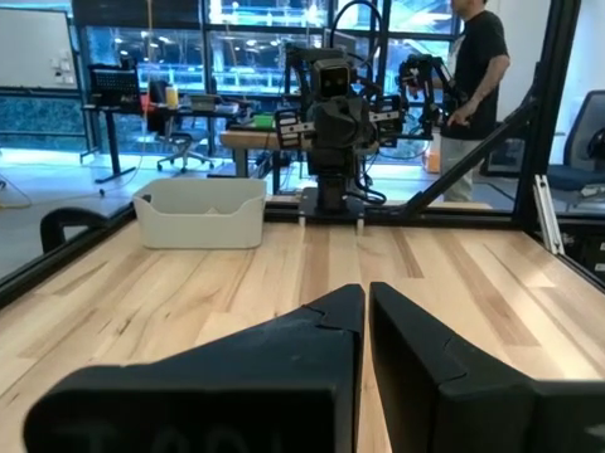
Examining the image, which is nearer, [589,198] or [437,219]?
[437,219]

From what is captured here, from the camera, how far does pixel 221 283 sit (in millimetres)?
532

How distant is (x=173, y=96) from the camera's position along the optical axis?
387.1 cm

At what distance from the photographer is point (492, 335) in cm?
42.3

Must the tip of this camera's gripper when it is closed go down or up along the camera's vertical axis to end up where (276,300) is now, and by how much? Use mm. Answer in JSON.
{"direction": "down", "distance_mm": 69}

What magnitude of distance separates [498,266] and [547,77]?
336 mm

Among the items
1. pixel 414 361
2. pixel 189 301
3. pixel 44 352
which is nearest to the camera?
pixel 414 361

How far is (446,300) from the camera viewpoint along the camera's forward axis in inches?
19.46

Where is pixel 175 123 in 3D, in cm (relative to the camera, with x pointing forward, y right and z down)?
(402.4, -121.8, -99.1)

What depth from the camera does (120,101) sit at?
3982 millimetres

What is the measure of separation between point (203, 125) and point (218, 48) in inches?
29.22

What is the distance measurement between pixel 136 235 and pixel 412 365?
2.247ft

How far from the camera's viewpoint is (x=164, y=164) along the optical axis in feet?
14.294

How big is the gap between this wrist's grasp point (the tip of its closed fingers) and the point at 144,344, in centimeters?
35.5

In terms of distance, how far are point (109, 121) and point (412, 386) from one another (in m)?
4.573

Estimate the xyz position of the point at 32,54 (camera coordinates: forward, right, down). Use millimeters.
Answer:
(4067, -2596, -1655)

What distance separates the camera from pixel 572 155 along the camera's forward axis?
2893 mm

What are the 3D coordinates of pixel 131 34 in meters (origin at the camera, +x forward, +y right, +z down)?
(4.012, -1.634, -1.845)

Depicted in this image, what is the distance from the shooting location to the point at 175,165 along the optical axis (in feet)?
14.276

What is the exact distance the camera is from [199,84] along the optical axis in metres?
4.016

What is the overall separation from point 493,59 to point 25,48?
422.7cm

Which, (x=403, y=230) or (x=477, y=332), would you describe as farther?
(x=403, y=230)

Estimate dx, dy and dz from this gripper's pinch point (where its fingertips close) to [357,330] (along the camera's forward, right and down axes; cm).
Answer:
(-3.2, -0.6, -0.1)

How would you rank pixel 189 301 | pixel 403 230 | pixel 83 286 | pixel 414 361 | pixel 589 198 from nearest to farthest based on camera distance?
pixel 414 361, pixel 189 301, pixel 83 286, pixel 403 230, pixel 589 198

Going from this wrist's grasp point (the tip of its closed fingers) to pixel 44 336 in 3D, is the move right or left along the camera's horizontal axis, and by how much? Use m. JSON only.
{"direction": "left", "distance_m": 0.272}

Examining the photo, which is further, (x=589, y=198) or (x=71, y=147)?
(x=71, y=147)

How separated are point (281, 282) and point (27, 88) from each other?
4.734 metres
